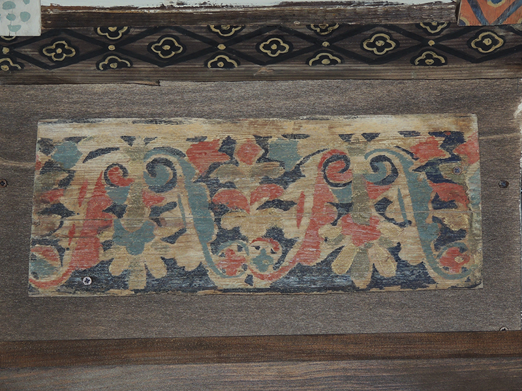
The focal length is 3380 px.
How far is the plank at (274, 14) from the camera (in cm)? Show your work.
Opposite edges: (41, 16), (457, 11)
Actual size: about 40.1 cm
Apparent size = sqrt((457 - 41)^2 + (16 - 11)^2) = 416 px
Distance = focal length * actual size / apparent size = 3380 * 40.1 / 416 = 325.8 cm
